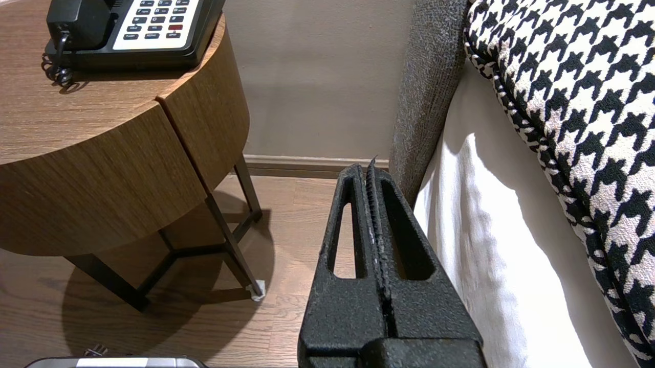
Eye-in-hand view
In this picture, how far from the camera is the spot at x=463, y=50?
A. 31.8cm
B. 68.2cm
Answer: A
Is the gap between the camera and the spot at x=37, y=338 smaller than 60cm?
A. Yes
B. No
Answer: B
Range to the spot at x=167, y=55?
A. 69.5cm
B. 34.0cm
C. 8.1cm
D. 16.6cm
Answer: B
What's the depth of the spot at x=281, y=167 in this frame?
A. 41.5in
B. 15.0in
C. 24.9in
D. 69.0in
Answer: A
